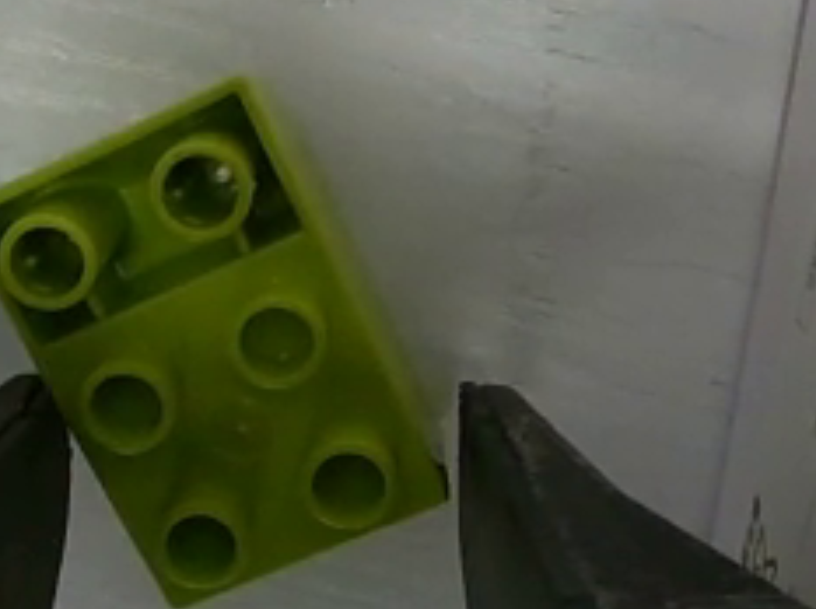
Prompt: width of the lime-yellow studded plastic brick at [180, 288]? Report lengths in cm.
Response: 3.2 centimeters or so.

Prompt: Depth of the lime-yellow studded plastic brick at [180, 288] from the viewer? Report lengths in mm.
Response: 135 millimeters from the camera.

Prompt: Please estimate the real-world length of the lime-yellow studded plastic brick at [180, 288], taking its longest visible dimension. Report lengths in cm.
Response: Probably 4.7 centimeters.

